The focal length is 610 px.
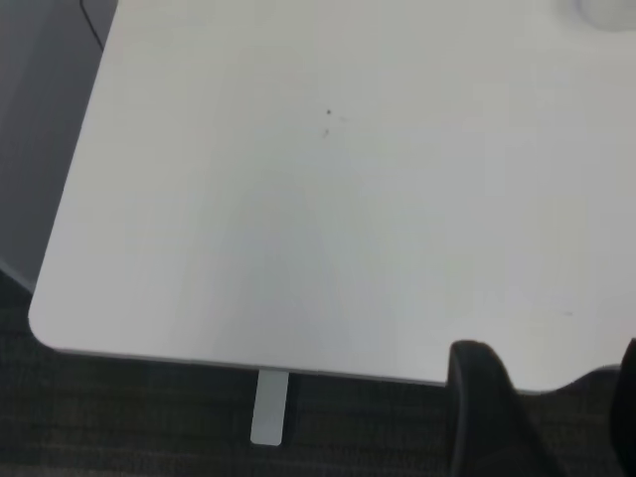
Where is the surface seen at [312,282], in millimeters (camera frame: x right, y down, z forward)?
(-10, 30, 485)

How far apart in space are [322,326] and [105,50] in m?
0.335

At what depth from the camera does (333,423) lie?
1.178m

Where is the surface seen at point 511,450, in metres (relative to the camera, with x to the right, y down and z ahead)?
(0.026, 0.028, 0.085)

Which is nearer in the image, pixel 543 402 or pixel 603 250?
pixel 603 250

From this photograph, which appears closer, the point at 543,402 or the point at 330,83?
the point at 330,83

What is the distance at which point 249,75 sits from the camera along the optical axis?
56.2 cm

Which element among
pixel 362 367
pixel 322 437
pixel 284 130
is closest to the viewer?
pixel 362 367

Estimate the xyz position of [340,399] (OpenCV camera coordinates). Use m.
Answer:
(0.031, 0.303, 1.195)

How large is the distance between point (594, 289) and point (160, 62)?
1.398ft

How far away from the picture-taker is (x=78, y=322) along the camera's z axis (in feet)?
1.562

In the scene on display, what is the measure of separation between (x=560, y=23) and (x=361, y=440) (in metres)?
0.841

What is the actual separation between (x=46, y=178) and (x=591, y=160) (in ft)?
2.521

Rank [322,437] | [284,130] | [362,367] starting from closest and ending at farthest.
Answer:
[362,367]
[284,130]
[322,437]

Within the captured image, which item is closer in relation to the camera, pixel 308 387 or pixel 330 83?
pixel 330 83

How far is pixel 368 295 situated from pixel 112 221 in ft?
0.723

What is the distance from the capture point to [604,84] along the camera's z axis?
0.552 m

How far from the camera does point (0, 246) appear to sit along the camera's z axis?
83.8 centimetres

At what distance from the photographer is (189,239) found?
1.643 feet

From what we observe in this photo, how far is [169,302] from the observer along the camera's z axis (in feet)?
1.576

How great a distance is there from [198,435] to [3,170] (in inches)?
24.04

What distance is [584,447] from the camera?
1.166 metres

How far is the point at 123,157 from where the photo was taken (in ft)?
1.742
